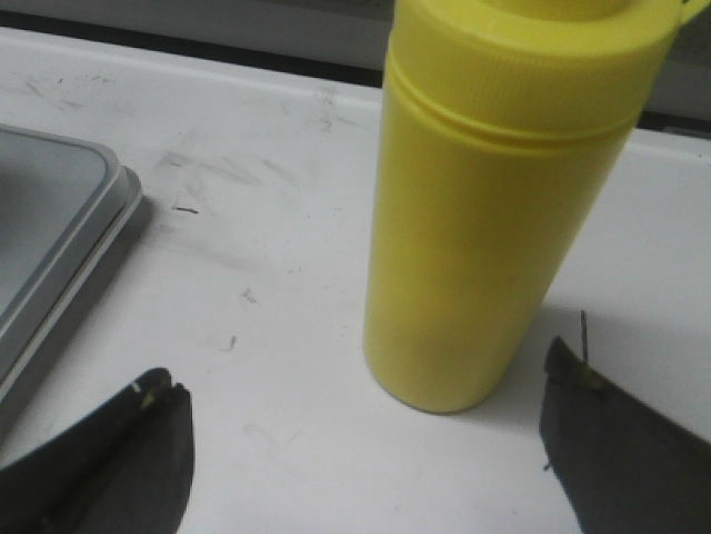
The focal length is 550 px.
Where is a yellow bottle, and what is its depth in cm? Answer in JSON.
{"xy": [514, 97], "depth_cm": 11.0}
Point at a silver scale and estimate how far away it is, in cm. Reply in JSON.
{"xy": [68, 194], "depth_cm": 24.8}
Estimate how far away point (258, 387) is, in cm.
23.2
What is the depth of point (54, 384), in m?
0.23
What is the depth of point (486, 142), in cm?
11.9
